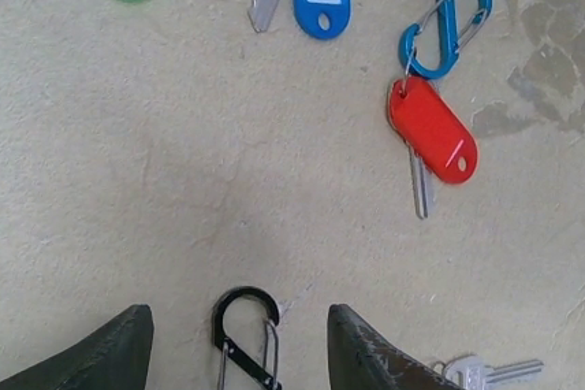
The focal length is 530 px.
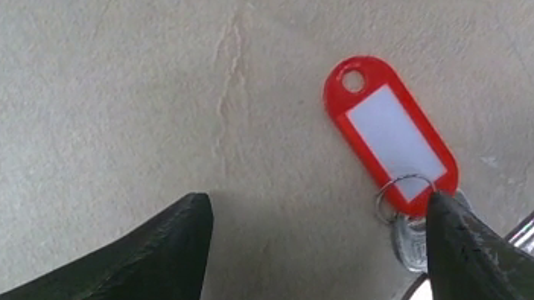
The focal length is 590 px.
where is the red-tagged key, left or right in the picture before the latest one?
right
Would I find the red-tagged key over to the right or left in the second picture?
right
